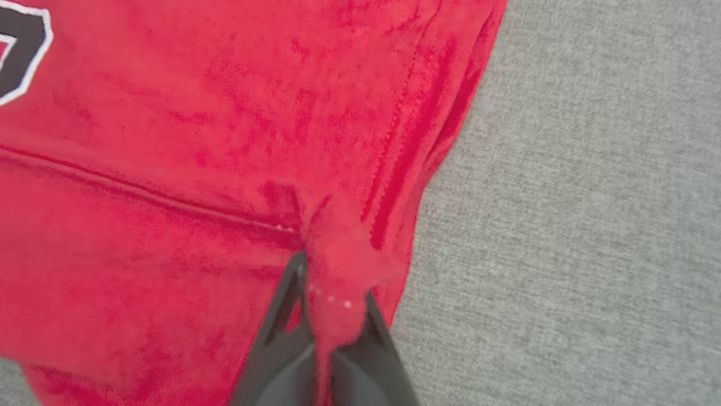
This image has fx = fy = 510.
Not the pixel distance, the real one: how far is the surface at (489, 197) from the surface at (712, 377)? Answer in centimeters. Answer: 7.2 centimeters
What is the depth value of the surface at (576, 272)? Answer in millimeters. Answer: 148 millimeters
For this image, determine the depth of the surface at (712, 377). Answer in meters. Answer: 0.138 meters
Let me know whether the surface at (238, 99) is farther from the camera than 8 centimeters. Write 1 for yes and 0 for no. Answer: 1
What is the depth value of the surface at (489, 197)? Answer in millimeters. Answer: 156 millimeters
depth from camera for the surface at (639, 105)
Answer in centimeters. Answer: 17.2 centimeters
